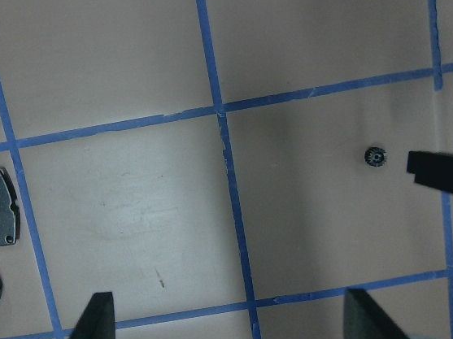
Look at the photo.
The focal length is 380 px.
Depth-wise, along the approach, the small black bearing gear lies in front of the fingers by twenty-seven centimetres.
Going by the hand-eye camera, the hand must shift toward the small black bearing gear up.
